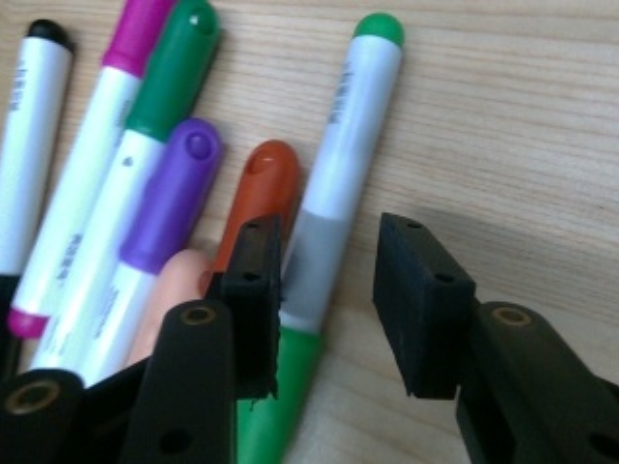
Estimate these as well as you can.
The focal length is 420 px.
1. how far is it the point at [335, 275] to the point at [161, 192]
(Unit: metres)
Roughly 0.055m
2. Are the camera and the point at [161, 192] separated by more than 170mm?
No
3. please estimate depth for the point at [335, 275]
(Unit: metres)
Roughly 0.113m
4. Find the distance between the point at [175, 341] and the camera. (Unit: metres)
Roughly 0.062m
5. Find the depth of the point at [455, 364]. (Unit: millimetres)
Roughly 75mm
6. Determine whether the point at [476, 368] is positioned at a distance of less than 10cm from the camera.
Yes
